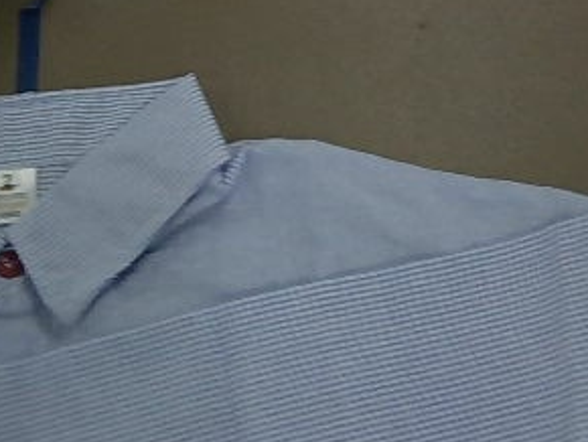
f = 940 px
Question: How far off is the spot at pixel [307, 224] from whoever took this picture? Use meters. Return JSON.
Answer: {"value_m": 0.404}

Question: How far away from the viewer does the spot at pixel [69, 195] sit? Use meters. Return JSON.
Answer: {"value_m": 0.401}

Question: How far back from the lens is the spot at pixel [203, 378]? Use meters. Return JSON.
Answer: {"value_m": 0.382}

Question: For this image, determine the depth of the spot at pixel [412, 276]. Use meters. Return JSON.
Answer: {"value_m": 0.400}

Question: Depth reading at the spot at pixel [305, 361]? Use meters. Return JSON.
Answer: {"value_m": 0.386}

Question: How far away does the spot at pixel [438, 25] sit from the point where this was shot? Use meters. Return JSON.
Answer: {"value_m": 0.440}

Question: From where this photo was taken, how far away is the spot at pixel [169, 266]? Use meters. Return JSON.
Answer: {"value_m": 0.396}

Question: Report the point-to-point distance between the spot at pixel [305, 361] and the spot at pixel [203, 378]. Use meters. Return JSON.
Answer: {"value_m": 0.041}

